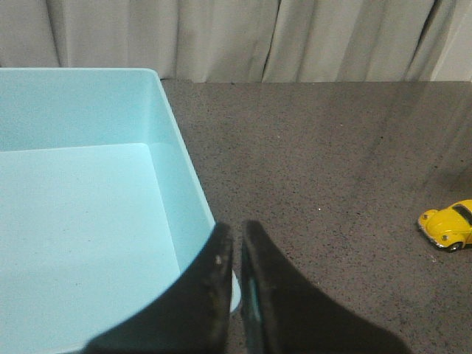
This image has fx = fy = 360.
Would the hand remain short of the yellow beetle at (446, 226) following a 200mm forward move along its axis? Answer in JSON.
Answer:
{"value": true}
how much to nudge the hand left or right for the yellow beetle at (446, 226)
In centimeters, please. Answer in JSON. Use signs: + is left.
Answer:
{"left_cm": -23.5}
